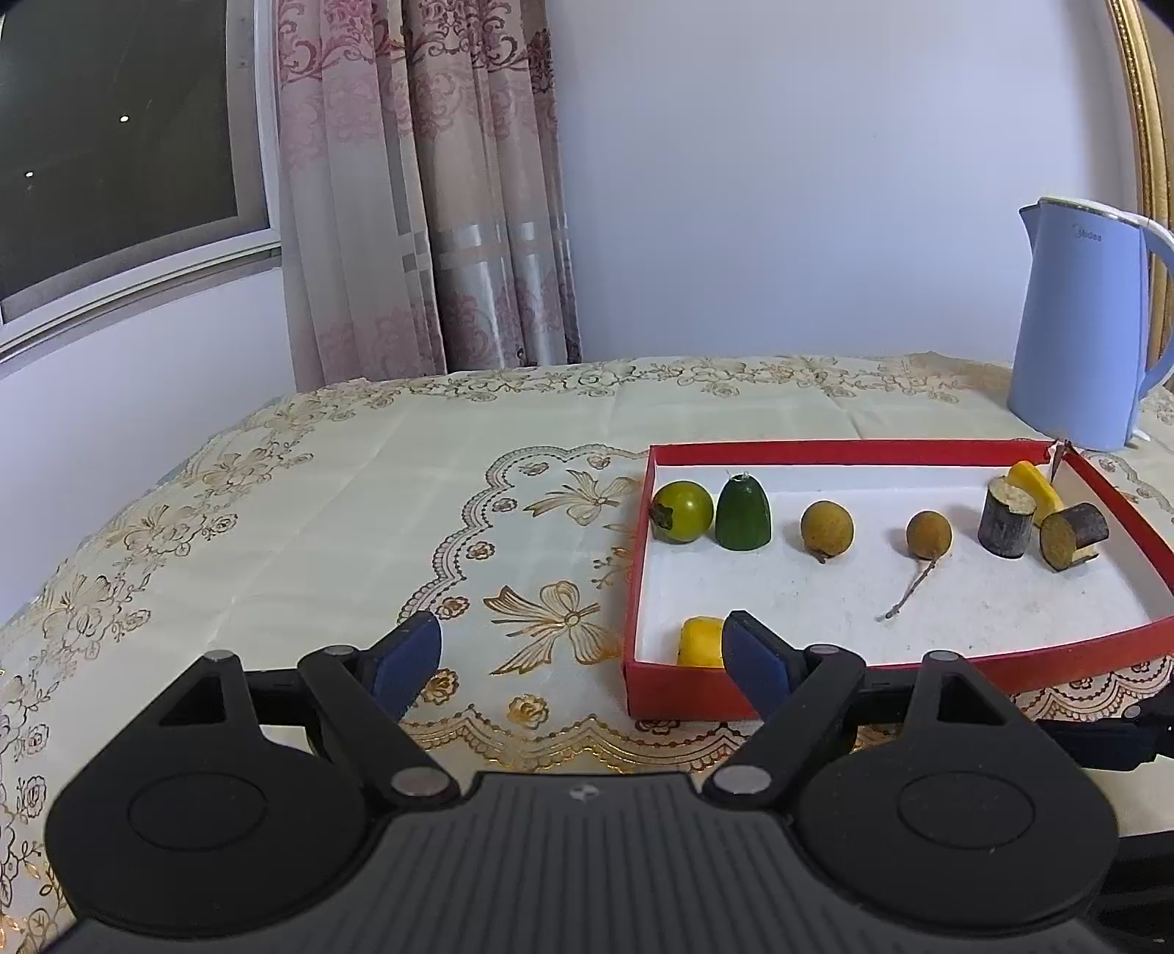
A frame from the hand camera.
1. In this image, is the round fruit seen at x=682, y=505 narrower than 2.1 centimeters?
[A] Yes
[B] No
B
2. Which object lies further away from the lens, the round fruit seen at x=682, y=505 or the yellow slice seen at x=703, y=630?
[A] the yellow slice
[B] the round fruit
B
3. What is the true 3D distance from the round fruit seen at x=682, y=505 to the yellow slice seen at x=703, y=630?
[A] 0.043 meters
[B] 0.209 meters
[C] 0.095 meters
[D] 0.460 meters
C
